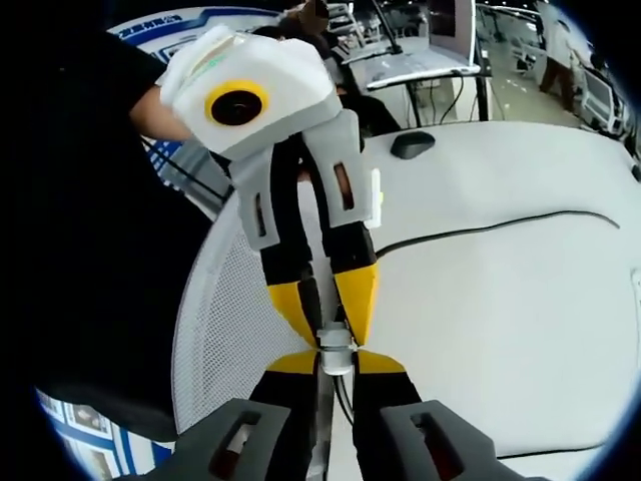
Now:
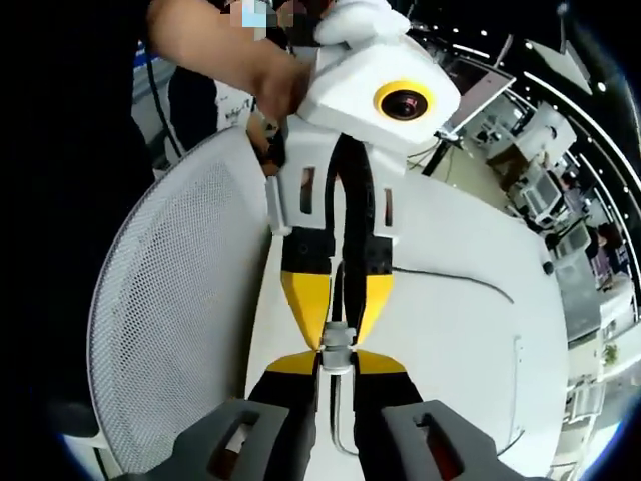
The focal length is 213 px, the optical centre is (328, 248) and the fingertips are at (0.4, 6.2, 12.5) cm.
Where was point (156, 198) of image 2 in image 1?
[216, 236]
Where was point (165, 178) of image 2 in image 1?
[219, 218]
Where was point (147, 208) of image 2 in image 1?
[209, 247]
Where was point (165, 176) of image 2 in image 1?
[218, 217]
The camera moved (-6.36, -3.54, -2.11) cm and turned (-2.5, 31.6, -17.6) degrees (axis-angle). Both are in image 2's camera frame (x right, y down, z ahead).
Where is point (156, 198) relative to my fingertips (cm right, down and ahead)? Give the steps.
Match in image 1: (216, 236)
Lens distortion: too large to triangulate
Depth by eye ≈ 15.5 cm
Right of the camera ≈ -17.0 cm
Down from the camera ≈ -4.9 cm
From the fingertips = (right, down, depth) - fingertips = (-17.0, -4.9, 15.5) - (0.4, 6.2, 12.5) = (-17.4, -11.1, 3.0) cm
Is that point where the fingertips would close? no
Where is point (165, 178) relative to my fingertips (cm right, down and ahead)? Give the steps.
Match in image 1: (219, 218)
Lens distortion: too large to triangulate
Depth by eye ≈ 16.3 cm
Right of the camera ≈ -16.8 cm
Down from the camera ≈ -7.2 cm
From the fingertips = (right, down, depth) - fingertips = (-16.8, -7.2, 16.3) - (0.4, 6.2, 12.5) = (-17.2, -13.4, 3.8) cm
Is that point where the fingertips would close? no
